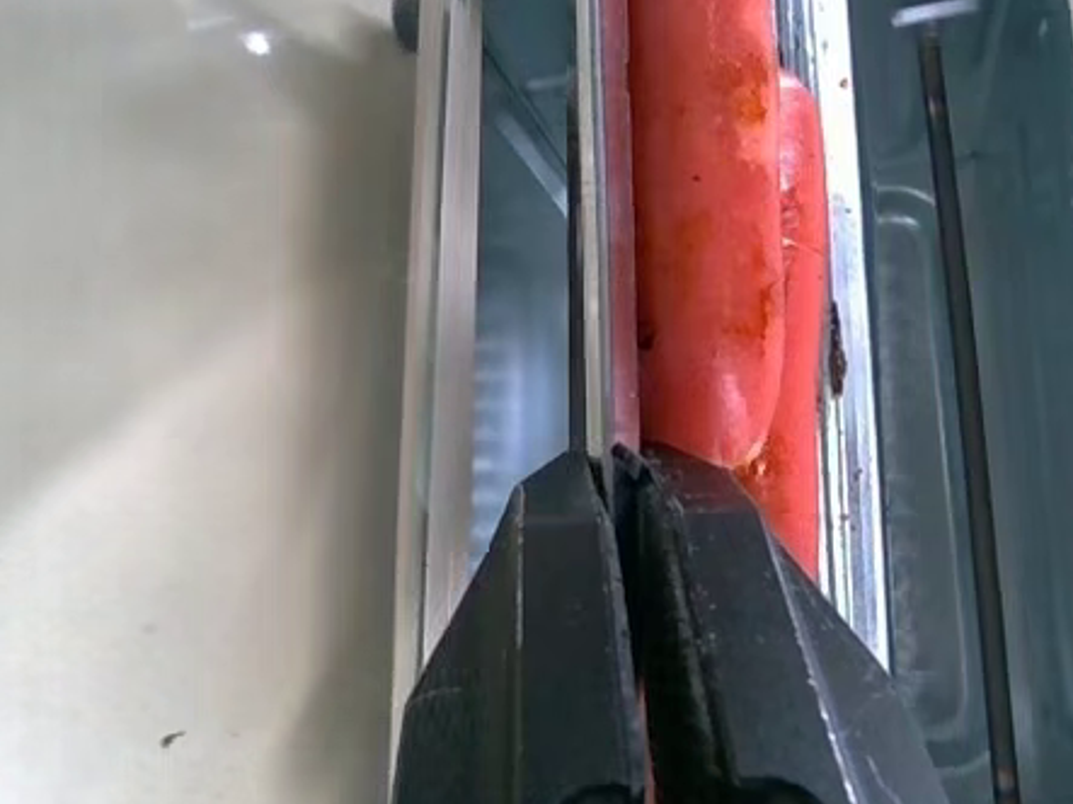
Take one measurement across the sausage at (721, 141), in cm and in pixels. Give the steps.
Real size ≈ 1.6 cm
Endpoints: (632, 144), (777, 140)
Size in the image = √((777 − 632)² + (144 − 140)²) = 145 px
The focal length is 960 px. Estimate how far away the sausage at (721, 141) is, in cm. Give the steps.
Distance = focal length × real size / size in the image = 960 × 1.6 / 145 = 10.6 cm
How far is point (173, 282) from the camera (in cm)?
22.1
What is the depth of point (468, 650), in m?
0.067
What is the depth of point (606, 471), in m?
0.090
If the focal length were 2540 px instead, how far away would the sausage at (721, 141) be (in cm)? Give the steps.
Distance = focal length × real size / size in the image = 2540 × 1.6 / 145 = 28.0 cm
